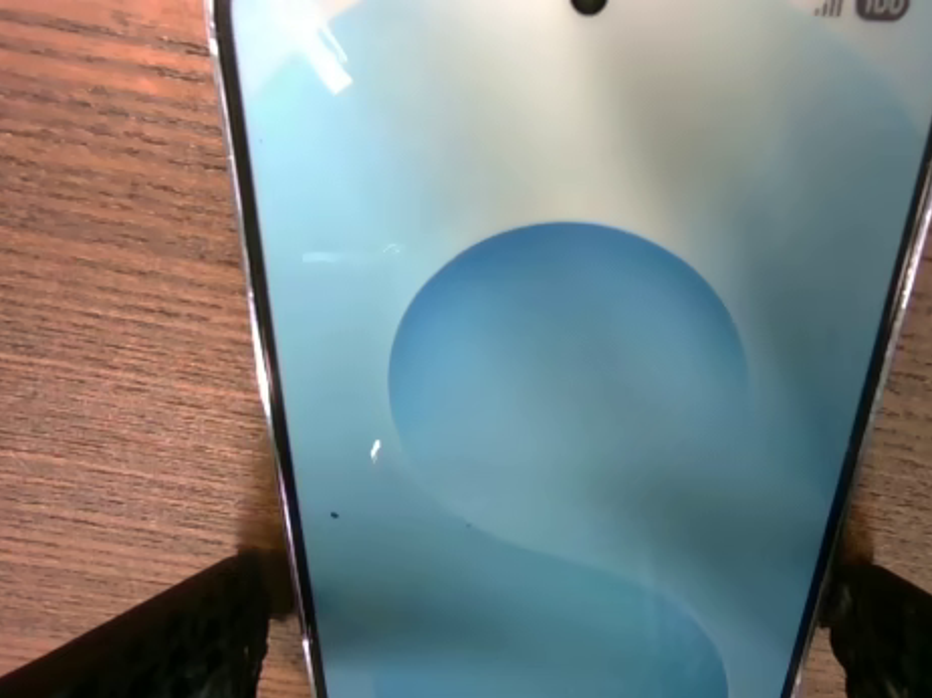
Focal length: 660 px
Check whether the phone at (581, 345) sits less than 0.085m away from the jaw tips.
yep
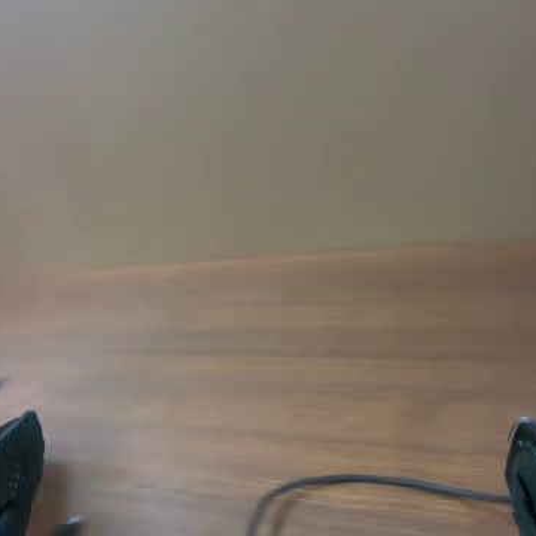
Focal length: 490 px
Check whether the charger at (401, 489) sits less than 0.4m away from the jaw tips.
yep
